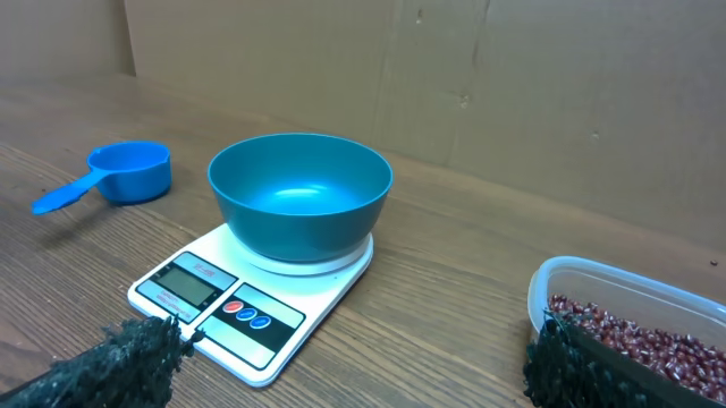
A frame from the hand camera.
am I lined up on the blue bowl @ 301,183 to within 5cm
no

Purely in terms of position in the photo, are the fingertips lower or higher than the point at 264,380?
higher

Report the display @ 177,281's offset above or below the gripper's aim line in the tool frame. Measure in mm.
down: 122mm

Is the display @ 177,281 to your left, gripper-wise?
yes

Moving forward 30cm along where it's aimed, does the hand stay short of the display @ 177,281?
no

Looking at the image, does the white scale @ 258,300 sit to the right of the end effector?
no

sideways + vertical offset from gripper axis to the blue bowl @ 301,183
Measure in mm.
left: 69mm, down: 83mm

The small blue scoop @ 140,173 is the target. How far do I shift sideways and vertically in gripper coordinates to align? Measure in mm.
left: 257mm, down: 75mm

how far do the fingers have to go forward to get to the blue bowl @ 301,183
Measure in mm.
319mm

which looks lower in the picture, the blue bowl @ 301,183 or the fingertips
the fingertips

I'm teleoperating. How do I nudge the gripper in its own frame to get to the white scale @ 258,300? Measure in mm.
left: 85mm, down: 130mm, forward: 171mm

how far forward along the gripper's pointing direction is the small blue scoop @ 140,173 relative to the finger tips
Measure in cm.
32.5cm

